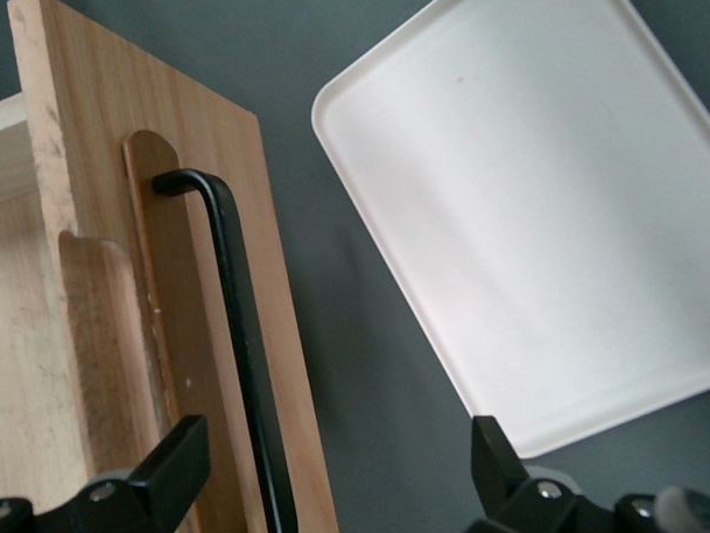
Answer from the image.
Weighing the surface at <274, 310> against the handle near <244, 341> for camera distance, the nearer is the handle near <244, 341>.
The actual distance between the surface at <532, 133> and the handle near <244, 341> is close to 321 millimetres.
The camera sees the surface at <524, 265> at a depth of 387 millimetres.
